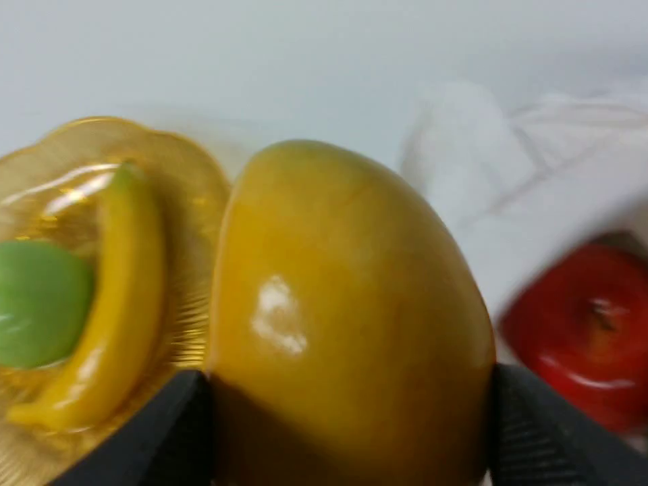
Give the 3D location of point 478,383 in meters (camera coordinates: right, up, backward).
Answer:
(0.027, -0.025, -0.108)

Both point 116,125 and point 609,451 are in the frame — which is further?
point 116,125

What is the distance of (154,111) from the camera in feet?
1.507

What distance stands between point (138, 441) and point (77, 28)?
51.4 centimetres

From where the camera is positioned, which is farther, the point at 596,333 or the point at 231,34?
the point at 231,34

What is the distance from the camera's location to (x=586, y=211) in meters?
0.209

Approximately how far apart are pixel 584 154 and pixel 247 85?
28.2cm

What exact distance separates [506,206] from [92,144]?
1.011ft

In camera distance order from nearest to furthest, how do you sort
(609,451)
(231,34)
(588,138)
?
(609,451), (588,138), (231,34)

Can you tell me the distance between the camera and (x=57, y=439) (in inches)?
13.94

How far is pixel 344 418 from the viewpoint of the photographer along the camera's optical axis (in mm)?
99

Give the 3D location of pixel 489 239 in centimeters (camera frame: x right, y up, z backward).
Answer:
(5.9, 0.1, -21.8)

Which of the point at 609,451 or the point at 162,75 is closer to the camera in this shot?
the point at 609,451

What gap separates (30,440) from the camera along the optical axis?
1.170 feet

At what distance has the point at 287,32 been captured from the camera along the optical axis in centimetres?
44.8

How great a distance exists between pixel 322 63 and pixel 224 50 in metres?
0.083

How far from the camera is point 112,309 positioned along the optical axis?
33.2 cm

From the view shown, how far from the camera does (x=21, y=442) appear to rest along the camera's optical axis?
0.357 m

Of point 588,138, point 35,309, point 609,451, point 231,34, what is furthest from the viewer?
point 231,34

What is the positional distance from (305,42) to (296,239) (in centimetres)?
36.4

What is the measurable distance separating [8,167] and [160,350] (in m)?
0.190

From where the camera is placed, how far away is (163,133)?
1.329 ft

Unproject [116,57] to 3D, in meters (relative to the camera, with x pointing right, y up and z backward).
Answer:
(-0.165, 0.148, -0.494)
